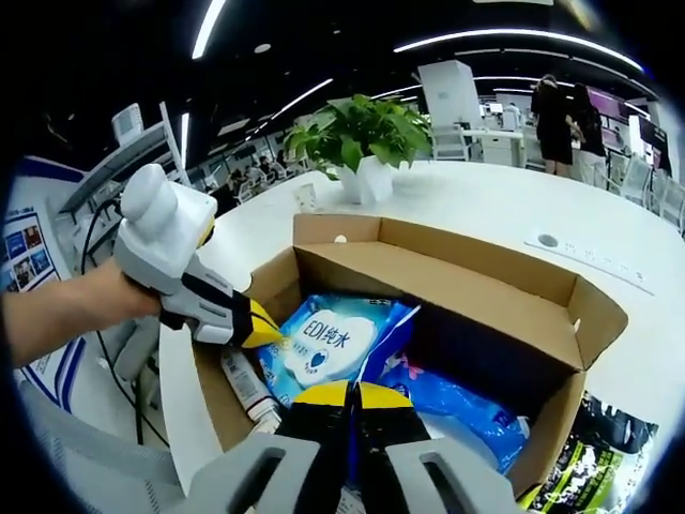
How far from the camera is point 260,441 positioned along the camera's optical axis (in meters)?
0.05

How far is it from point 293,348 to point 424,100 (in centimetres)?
602.7

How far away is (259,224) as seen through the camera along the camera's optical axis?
74.8 centimetres

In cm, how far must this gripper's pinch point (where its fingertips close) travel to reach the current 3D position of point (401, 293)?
5.5

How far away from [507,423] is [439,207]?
1.508 feet

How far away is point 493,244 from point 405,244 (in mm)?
131

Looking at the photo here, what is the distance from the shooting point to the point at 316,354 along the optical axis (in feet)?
0.55

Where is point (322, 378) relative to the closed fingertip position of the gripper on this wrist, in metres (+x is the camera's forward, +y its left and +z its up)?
(0.016, 0.031, -0.015)

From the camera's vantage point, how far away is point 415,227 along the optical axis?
0.30 meters

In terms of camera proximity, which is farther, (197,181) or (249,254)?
(197,181)

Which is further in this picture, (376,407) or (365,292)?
(365,292)

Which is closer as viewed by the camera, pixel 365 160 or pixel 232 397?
pixel 232 397

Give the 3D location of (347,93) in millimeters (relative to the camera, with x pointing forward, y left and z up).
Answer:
(4367, 123, 4610)

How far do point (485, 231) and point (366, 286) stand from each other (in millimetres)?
287

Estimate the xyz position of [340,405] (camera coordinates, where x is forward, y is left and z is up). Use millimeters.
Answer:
(81, 5, -52)

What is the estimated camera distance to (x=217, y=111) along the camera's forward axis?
310.1 centimetres

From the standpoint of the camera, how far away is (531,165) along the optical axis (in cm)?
189.2

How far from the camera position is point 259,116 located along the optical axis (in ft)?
14.27

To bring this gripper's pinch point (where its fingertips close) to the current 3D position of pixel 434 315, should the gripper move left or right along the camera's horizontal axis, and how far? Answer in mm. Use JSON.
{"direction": "right", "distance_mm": 41}

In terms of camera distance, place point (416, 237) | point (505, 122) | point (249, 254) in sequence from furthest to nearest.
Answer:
1. point (505, 122)
2. point (249, 254)
3. point (416, 237)

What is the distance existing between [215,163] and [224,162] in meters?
0.24

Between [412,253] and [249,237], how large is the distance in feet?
1.82

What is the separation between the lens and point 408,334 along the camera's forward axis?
144 millimetres

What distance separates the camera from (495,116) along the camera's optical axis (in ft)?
10.59

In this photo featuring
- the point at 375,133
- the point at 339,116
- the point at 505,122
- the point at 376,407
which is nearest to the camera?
the point at 376,407

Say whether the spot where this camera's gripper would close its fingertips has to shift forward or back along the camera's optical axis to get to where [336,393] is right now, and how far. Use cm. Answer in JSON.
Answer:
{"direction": "back", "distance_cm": 3.7}

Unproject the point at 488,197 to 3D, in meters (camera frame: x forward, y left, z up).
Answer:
(0.460, -0.335, 0.192)
